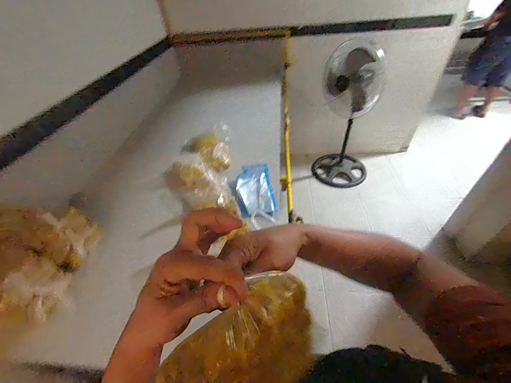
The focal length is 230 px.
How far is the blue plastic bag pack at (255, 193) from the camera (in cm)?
90.4
